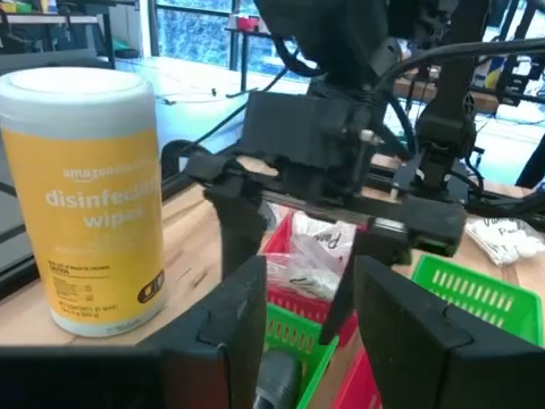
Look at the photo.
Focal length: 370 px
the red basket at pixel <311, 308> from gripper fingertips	21.3 cm
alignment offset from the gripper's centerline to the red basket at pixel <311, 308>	right by 1.4 cm; down by 13.1 cm
